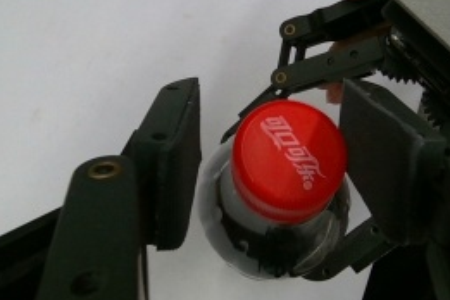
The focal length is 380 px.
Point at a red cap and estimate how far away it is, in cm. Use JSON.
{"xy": [288, 149], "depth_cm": 9.3}
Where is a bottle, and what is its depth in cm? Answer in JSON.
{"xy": [273, 188], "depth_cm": 8.9}
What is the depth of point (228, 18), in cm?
35.1
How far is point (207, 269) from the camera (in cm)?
25.9
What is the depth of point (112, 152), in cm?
28.4
